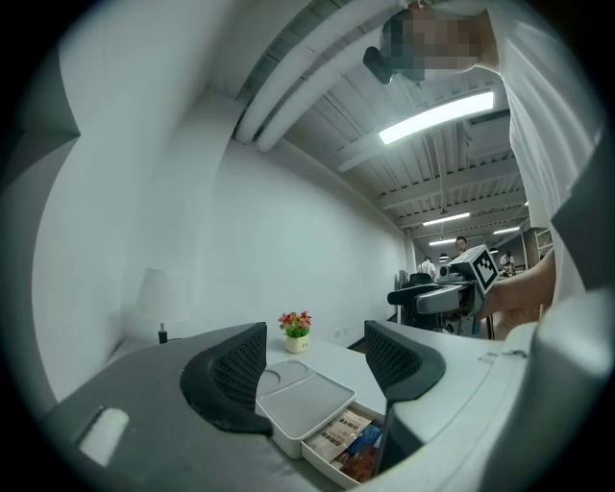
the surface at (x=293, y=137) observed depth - 5.0 ft
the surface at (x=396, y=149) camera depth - 5.9 ft
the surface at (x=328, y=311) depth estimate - 5.3 ft
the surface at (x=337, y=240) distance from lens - 6.3 ft
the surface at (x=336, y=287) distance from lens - 5.8 ft
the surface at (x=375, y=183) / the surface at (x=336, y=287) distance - 7.5 ft
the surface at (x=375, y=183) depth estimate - 8.8 ft
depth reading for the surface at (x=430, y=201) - 9.9 ft
